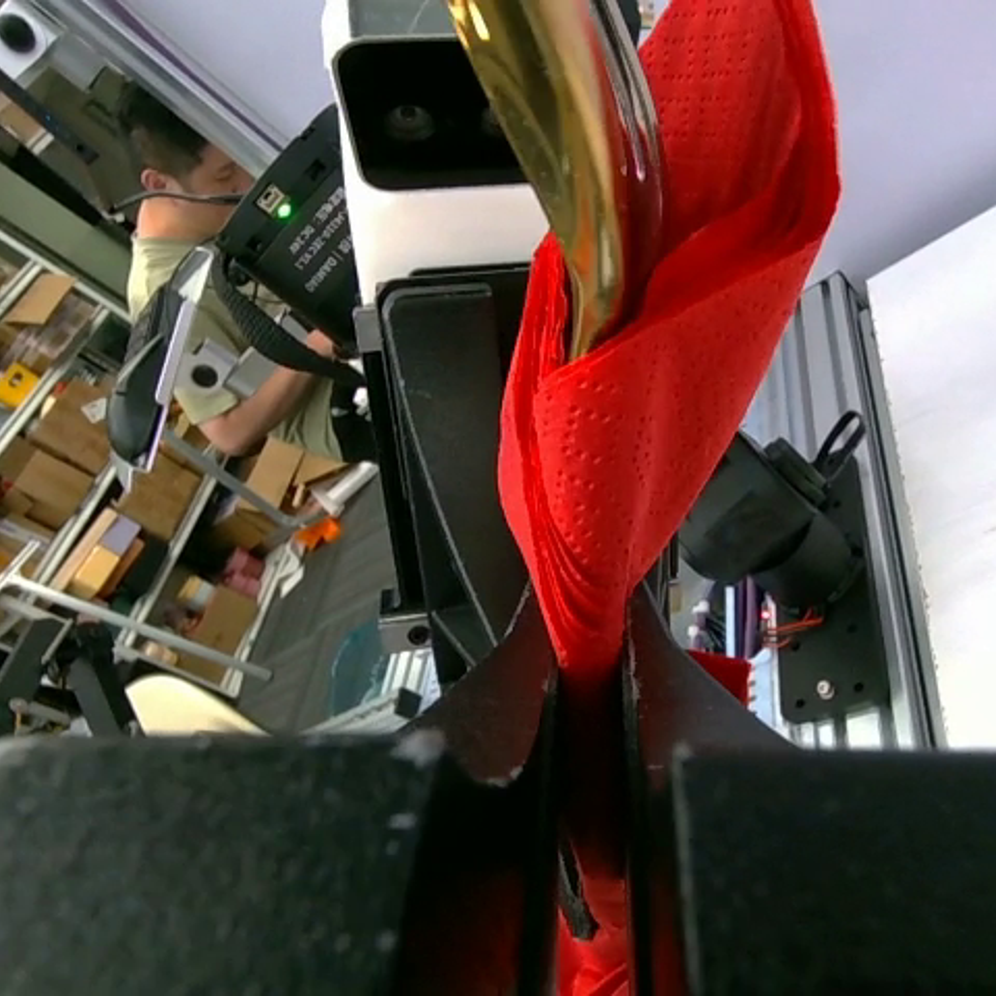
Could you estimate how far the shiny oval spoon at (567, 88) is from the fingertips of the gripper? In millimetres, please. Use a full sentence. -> From the fingertips, the distance to the shiny oval spoon at (567, 88) comes to 89 millimetres.
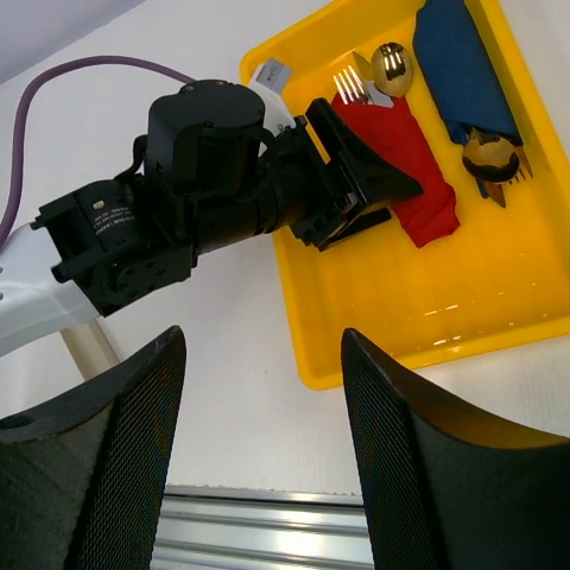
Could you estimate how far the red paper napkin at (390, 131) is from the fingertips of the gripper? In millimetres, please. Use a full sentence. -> From the fingertips, the distance to the red paper napkin comes to 362 millimetres.
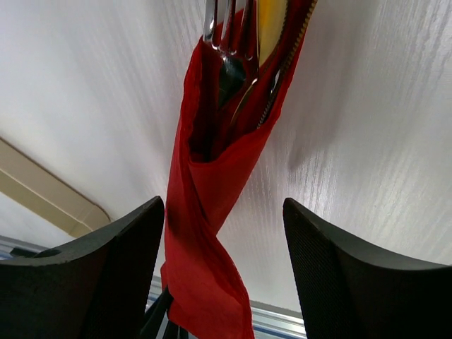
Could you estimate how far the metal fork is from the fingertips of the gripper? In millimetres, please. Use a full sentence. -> From the fingertips, the distance to the metal fork comes to 81 millimetres.
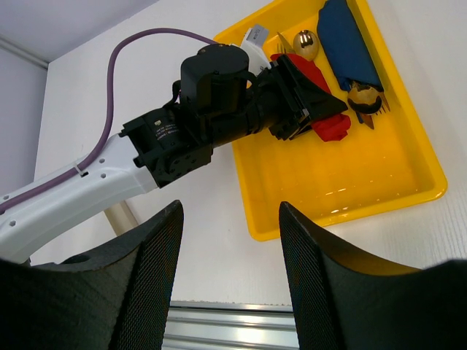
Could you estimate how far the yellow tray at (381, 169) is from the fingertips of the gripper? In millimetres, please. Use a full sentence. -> From the fingertips, the distance to the yellow tray comes to 323 millimetres.
